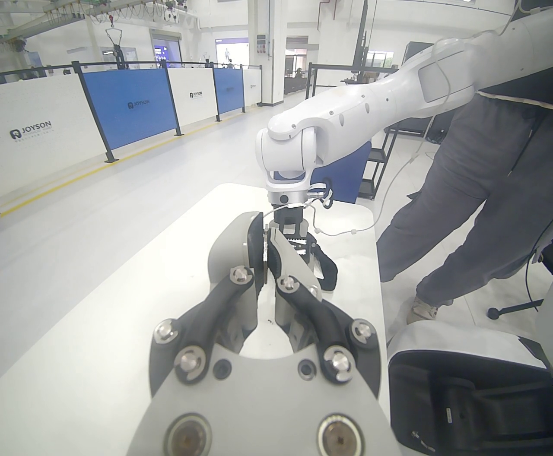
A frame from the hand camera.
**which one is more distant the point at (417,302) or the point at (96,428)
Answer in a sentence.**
The point at (417,302) is the more distant one.

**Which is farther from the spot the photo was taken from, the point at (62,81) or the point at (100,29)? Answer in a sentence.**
The point at (100,29) is farther.

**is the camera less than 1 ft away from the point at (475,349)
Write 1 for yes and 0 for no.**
0

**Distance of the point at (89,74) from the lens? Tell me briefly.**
Looks like 7.3 ft.

